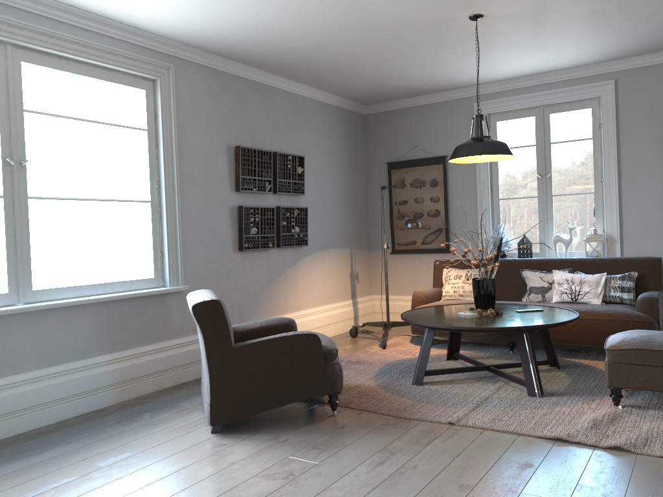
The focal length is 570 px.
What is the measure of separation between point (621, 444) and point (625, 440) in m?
0.06

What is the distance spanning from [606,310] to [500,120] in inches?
102

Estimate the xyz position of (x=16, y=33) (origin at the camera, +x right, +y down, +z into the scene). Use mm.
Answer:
(-1969, -1322, 3588)

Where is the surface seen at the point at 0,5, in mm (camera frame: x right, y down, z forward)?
(-2036, -1472, 3529)

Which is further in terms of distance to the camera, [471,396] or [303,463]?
[471,396]

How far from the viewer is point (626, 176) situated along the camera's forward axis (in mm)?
5692

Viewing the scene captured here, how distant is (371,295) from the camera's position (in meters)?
7.29

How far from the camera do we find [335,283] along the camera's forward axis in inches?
260

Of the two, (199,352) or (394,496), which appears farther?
(199,352)

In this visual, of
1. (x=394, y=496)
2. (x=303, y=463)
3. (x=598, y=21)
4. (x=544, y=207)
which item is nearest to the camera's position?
(x=394, y=496)

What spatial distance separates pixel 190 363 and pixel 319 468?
86.1 inches

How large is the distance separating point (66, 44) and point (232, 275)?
2.27m

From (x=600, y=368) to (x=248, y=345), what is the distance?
9.25ft

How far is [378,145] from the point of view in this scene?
7194 millimetres

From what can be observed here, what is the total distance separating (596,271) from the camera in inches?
209

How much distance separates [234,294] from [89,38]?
2.38 meters

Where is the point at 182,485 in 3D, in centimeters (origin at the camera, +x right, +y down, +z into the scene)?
(-69, 112, 267)

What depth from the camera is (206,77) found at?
498cm

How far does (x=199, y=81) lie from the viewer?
16.1 ft

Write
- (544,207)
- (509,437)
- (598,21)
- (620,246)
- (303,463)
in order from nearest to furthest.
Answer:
(303,463), (509,437), (598,21), (620,246), (544,207)

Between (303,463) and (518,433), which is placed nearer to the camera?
(303,463)

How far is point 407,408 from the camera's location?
367 centimetres

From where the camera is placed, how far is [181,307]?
4.68 m
